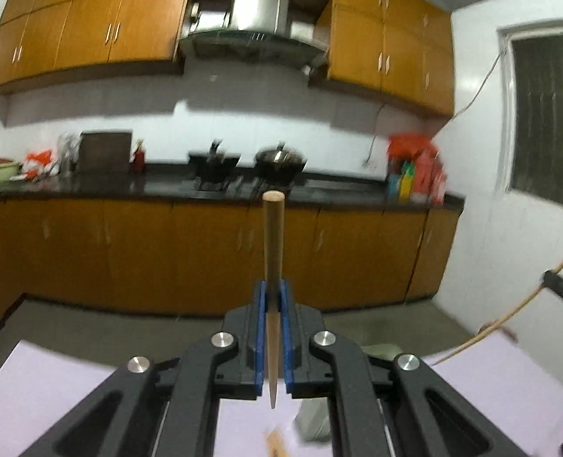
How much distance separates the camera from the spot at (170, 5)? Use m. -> Roughly 1.067 metres.
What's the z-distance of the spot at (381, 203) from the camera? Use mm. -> I'd estimate 1539 millimetres.
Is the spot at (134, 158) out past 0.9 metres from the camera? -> yes
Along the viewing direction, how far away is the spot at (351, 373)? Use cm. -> Roughly 6.6 centimetres from the viewpoint.
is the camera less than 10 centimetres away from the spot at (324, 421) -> no
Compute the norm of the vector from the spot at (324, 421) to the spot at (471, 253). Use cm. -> It comes to 186.6 centimetres.
